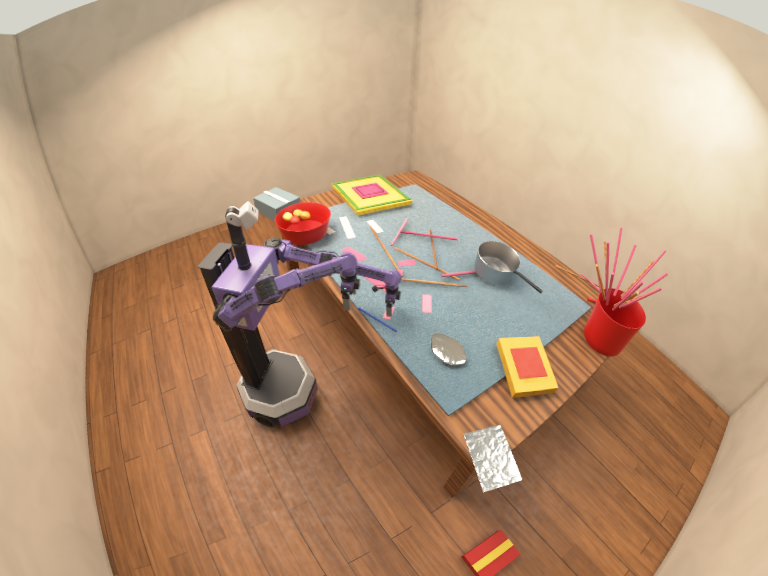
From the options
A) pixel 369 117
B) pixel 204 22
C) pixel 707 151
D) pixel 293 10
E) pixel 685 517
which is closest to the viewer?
pixel 685 517

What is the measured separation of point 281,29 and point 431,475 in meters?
4.25

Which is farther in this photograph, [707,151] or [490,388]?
[707,151]

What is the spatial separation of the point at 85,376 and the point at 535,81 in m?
4.94

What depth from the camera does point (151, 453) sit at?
1.85 meters

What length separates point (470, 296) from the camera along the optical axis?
2037 millimetres

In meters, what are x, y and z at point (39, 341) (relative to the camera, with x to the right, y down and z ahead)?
(-2.444, 0.380, 1.626)

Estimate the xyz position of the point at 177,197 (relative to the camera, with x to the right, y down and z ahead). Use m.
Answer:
(-2.342, -1.026, 3.436)

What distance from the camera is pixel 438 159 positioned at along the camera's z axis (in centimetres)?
448.5

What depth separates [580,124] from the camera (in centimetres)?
261.4

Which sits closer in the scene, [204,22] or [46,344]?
[46,344]

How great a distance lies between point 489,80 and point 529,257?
2.21 metres

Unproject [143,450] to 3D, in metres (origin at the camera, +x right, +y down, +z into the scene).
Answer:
(-1.656, 1.119, 1.852)

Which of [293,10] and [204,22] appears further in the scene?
[293,10]

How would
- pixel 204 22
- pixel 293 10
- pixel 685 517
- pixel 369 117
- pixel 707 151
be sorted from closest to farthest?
pixel 685 517
pixel 707 151
pixel 204 22
pixel 293 10
pixel 369 117

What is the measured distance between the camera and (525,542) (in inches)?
61.36

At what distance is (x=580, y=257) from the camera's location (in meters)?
3.17

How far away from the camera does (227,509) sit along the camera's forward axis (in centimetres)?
166.3

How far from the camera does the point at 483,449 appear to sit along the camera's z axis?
4.395ft

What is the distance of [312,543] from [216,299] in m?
1.42

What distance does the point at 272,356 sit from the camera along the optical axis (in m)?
2.25

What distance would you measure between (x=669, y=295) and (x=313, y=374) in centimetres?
304.2

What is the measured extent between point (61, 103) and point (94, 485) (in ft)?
11.06
